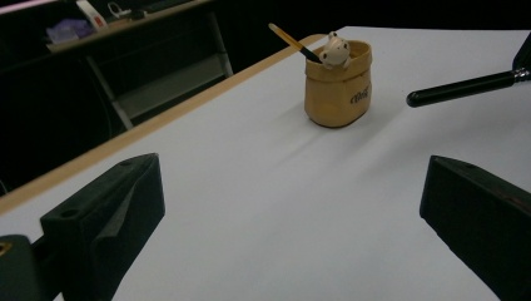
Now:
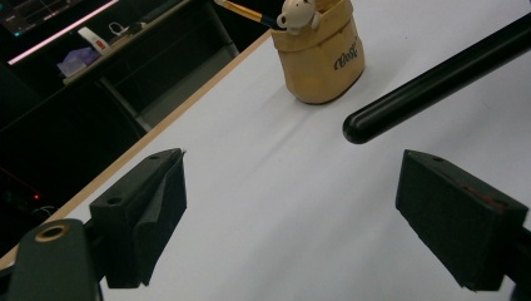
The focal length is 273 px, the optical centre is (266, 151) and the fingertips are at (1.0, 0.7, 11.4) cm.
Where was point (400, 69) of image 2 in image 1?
[397, 114]
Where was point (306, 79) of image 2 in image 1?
[325, 105]
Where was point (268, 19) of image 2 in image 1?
[306, 50]
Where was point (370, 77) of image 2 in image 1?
[372, 115]
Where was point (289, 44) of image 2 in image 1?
[321, 75]
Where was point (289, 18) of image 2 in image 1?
[329, 56]
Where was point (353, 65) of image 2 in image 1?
[363, 103]
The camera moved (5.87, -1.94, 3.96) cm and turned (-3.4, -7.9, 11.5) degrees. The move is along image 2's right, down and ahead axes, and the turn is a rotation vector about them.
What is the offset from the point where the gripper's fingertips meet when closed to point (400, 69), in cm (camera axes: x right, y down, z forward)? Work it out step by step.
Same point in image 1: (397, 114)
Lens distortion: small
Without the rotation = (397, 114) rotated by (3.4, 7.9, -11.5) degrees = (436, 62)
Shift in x = 436 - 400 = 36 px
Pixels from centre = 436 - 266 = 170 px
Depth = (focal length * move right - pixels from centre * move ahead) / shift = (273 * 5.87 - 170 * 3.96) / 36 = (1602.51 - 673.2) / 36 = 929.31 / 36 = 25.8 cm
Right of the camera = (x - centre x) * depth / focal length = (400 - 266) * 25.8 / 273 = 12.7 cm
Down from the camera = (y - centre y) * depth / focal length = (69 - 151) * 25.8 / 273 = -7.7 cm
From the fingertips = (right, down, depth) - fingertips = (12.7, -7.7, 25.8) - (1.0, 0.7, 11.4) = (11.7, -8.4, 14.4) cm
Between the fingers? no
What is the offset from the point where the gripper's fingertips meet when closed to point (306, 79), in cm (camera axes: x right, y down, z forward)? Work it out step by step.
Same point in image 1: (325, 105)
Lens distortion: small
Without the rotation = (325, 105) rotated by (3.4, 7.9, -11.5) degrees = (354, 71)
Shift in x = 354 - 306 = 48 px
Pixels from centre = 354 - 266 = 88 px
Depth = (focal length * move right - pixels from centre * move ahead) / shift = (273 * 5.87 - 88 * 3.96) / 48 = (1602.51 - 348.48) / 48 = 1254.03 / 48 = 26.1 cm
Right of the camera = (x - centre x) * depth / focal length = (306 - 266) * 26.1 / 273 = 3.8 cm
Down from the camera = (y - centre y) * depth / focal length = (79 - 151) * 26.1 / 273 = -6.9 cm
From the fingertips = (right, down, depth) - fingertips = (3.8, -6.9, 26.1) - (1.0, 0.7, 11.4) = (2.8, -7.6, 14.7) cm
Between the fingers? no
